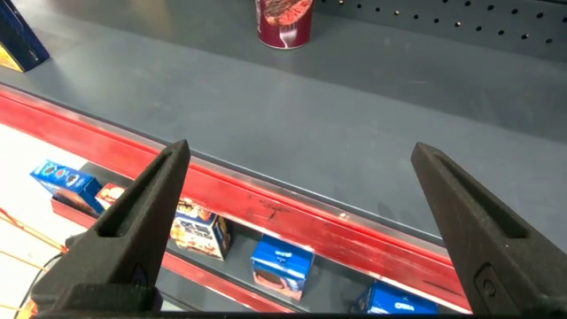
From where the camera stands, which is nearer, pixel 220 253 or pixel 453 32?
pixel 453 32

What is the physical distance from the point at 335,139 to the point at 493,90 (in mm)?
213

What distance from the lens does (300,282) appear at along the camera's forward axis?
501 mm

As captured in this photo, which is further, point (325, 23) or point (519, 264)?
point (325, 23)

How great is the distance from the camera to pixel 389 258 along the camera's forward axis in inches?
10.51

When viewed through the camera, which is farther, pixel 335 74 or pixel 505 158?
pixel 335 74

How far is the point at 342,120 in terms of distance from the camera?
0.984 ft

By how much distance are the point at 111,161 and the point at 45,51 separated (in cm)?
15.1

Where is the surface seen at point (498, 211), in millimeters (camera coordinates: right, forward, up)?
(63, 84, -15)

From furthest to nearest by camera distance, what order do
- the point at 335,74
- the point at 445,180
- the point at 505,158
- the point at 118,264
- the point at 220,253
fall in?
the point at 220,253, the point at 335,74, the point at 505,158, the point at 445,180, the point at 118,264

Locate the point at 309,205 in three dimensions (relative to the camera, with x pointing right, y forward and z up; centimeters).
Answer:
(2.5, 25.7, -4.1)

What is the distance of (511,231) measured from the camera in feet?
0.261

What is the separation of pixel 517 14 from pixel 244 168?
0.394m

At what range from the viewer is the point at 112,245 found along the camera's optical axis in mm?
72

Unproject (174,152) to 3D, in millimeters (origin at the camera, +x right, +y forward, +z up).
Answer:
(-40, 108, 2)

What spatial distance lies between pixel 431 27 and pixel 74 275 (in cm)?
47.2

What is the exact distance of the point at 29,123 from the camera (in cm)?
35.3

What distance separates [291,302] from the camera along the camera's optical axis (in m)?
0.580

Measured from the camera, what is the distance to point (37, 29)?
0.394 metres

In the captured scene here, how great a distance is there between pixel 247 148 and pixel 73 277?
0.215m

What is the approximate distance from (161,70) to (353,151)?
0.245 metres

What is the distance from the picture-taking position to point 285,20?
346mm

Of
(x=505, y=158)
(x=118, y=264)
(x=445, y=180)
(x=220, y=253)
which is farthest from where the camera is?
(x=220, y=253)
